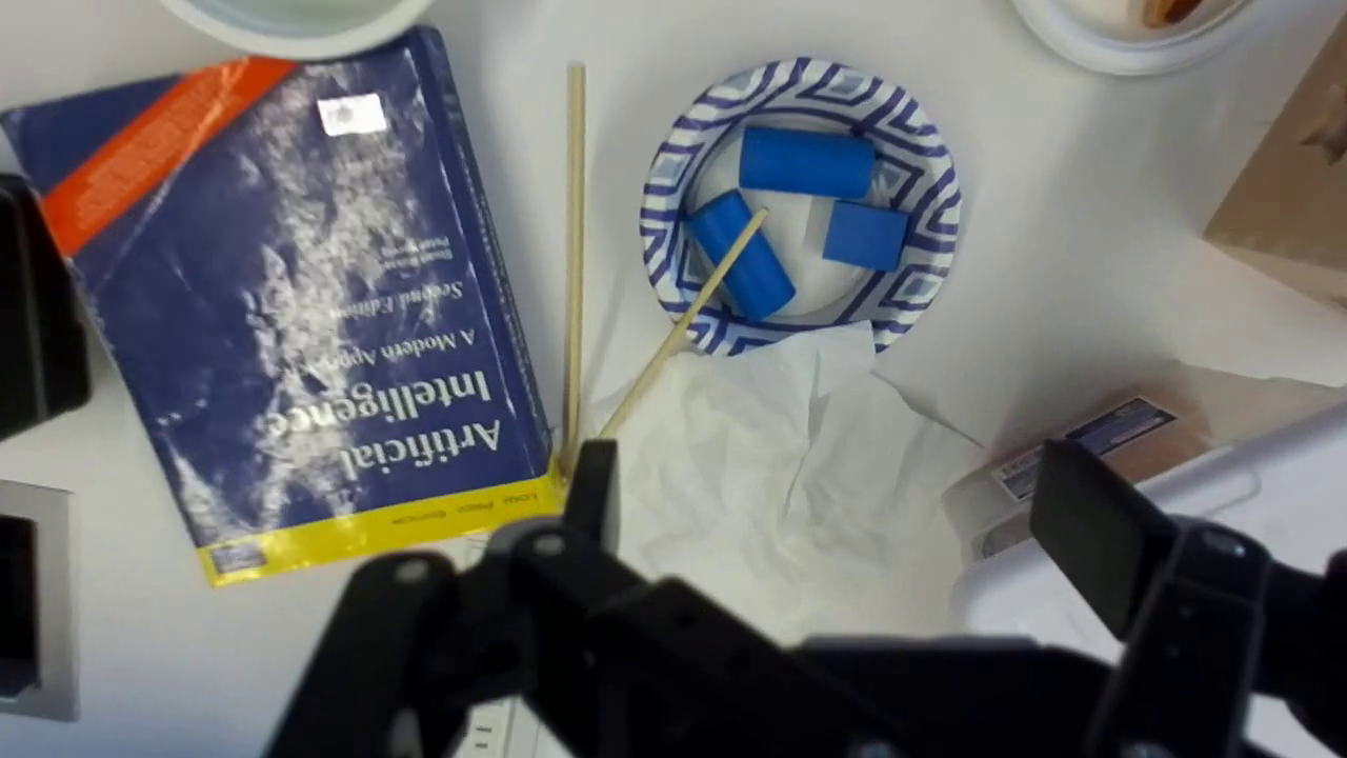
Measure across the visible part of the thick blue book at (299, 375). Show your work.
Real span ≈ 23.6 cm
Edges: (217, 66), (349, 558)
Span in pixels = √((349 − 217)² + (558 − 66)²) = 509 px
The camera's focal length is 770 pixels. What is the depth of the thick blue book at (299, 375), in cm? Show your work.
Depth = focal length × real span / span in pixels = 770 × 23.6 / 509 = 35.7 cm
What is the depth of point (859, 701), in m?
0.075
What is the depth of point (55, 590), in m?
0.457
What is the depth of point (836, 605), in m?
0.479
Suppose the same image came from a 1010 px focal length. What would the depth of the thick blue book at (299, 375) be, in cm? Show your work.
Depth = focal length × real span / span in pixels = 1010 × 23.6 / 509 = 46.8 cm
